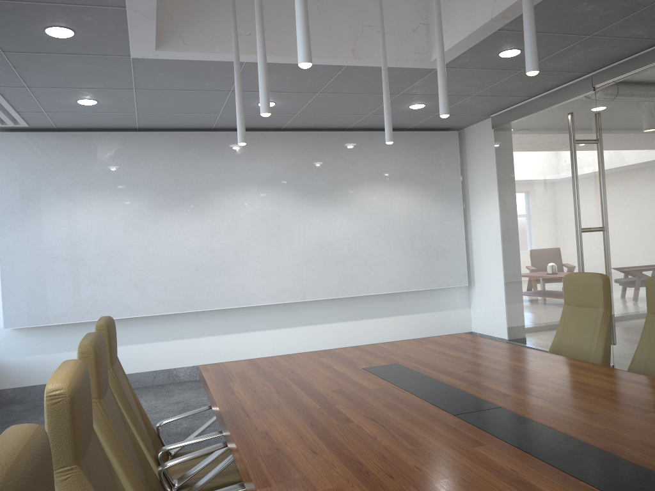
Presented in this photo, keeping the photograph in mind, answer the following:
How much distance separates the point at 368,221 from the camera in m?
8.56

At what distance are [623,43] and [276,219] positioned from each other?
15.6ft

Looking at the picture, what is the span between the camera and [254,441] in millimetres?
2503

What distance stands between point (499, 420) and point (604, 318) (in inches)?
80.4

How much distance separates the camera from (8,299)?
23.3 ft

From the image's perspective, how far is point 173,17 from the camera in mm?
4859

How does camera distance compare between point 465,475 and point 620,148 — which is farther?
point 620,148

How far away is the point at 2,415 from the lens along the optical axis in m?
6.72

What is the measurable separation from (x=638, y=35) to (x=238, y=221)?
17.1 ft

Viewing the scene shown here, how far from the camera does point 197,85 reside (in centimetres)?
592

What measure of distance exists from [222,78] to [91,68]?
4.04ft

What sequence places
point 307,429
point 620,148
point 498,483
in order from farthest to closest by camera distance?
point 620,148 → point 307,429 → point 498,483

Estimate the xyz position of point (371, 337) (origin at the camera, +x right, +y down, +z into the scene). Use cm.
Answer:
(68, 142, 876)

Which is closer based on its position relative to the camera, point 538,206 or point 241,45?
point 241,45

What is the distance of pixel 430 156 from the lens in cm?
891

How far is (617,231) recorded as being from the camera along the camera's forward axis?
20.5ft

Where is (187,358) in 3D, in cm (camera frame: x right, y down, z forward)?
(-196, 158, 792)

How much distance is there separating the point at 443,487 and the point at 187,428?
436cm

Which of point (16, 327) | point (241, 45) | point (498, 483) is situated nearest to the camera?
point (498, 483)

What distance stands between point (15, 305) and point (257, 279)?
307cm

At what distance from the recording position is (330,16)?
529 centimetres

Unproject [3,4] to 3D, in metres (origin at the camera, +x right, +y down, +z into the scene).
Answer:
(-2.17, -1.62, 3.81)

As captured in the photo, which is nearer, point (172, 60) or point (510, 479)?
point (510, 479)
